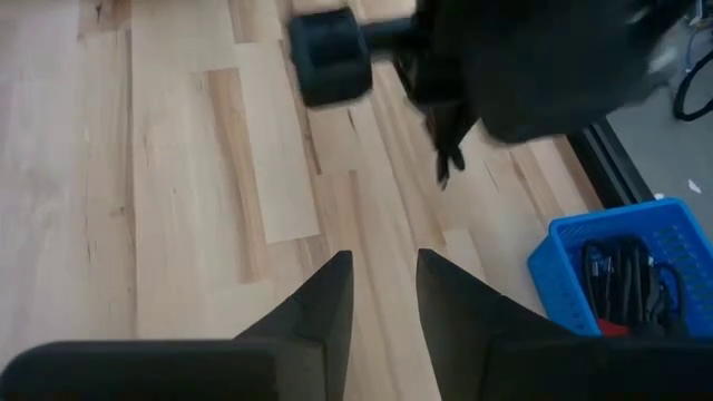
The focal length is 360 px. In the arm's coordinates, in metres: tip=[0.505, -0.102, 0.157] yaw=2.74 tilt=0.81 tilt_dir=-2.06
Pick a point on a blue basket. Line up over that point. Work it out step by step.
Blue basket: pixel (660, 221)
Spot straight below the gripper: (346, 327)
Error right in the image ~ 0.231 m
Error up in the image ~ 0.073 m
Image right, in the arm's axes = (cos(yaw), sin(yaw)) = (cos(2.74), sin(2.74)) = (-0.920, 0.391)
Image up, in the arm's axes = (-sin(yaw), cos(yaw)) = (-0.391, -0.920)
Move = error right * image right + error up * image up = 0.231 * (-0.920, 0.391) + 0.073 * (-0.391, -0.920) = (-0.241, 0.023) m
Goal = tip + move = (0.505, -0.102) + (-0.241, 0.023) = (0.264, -0.079) m
Distance to move = sqrt((-0.241)**2 + 0.023**2) = 0.242 m
Lined up to begin with (within 0.02 m)? 0.242 >= 0.02, so no
